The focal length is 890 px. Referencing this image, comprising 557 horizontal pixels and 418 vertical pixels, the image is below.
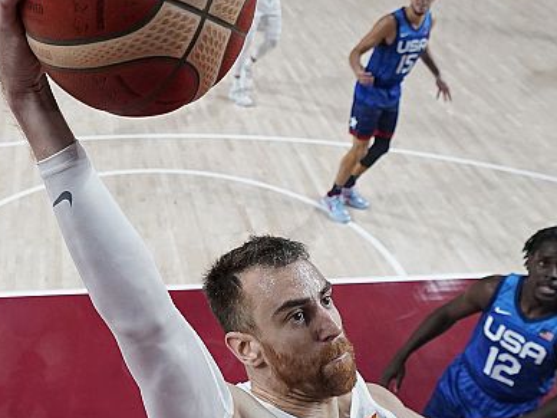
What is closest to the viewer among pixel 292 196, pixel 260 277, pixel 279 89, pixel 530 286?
pixel 260 277

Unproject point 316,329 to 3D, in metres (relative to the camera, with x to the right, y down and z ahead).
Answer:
(0.08, 0.25, 1.87)

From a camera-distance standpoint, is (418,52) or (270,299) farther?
(418,52)

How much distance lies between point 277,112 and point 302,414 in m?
5.35

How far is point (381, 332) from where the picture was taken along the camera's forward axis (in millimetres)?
4638

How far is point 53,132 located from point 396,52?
415 centimetres

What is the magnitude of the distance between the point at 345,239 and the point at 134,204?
4.44 feet

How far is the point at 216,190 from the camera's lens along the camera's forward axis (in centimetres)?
596

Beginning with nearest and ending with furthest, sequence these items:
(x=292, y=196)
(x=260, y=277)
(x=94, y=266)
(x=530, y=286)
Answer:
(x=94, y=266) → (x=260, y=277) → (x=530, y=286) → (x=292, y=196)

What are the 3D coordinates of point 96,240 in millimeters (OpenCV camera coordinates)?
(-262, 45, 1347)

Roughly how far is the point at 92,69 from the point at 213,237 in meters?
3.88

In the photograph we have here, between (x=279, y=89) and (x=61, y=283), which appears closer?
(x=61, y=283)

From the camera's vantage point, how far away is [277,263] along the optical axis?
1971mm

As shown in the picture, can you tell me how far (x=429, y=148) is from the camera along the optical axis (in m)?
6.71

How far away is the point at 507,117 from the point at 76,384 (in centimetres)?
446

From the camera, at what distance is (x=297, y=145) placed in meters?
6.62

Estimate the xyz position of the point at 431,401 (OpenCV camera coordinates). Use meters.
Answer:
(0.62, 0.79, 3.62)

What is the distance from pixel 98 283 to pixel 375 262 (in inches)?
159

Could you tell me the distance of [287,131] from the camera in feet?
22.4

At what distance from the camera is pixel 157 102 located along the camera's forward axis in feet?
5.55

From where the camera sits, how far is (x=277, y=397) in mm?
1935

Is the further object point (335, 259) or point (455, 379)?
point (335, 259)

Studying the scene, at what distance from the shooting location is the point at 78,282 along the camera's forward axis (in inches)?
197
